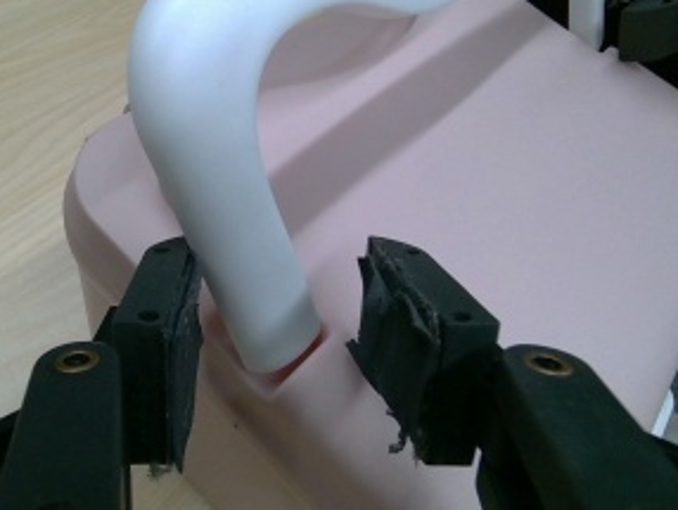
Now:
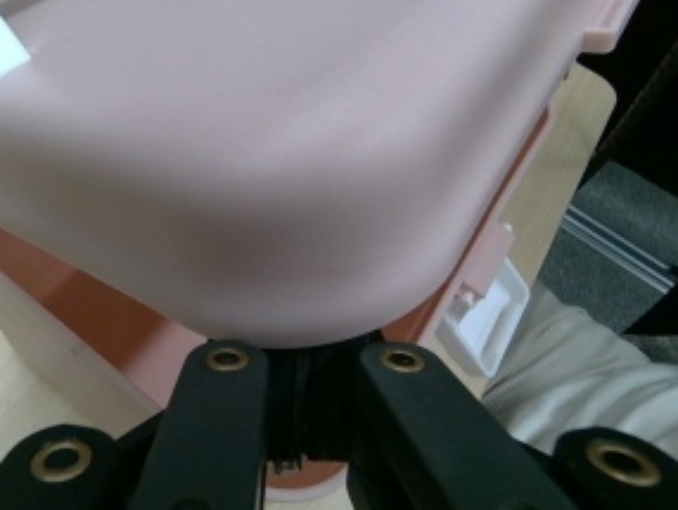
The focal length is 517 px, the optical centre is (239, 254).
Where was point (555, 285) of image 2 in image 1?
hidden
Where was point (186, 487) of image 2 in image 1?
on the gripper
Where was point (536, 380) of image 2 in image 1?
hidden
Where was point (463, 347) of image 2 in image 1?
hidden
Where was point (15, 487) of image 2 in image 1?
on the gripper
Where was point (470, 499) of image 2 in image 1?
on the gripper
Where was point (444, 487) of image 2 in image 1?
on the gripper
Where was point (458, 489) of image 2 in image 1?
on the gripper
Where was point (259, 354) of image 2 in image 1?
on the gripper
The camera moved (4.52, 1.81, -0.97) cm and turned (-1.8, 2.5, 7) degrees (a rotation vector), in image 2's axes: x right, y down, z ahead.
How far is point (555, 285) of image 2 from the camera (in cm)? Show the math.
Same point in image 1: hidden, so can't triangulate
Depth ≈ 114.5 cm
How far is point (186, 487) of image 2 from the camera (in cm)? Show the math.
Same point in image 1: it moves with the camera, so can't triangulate
Depth ≈ 5.1 cm
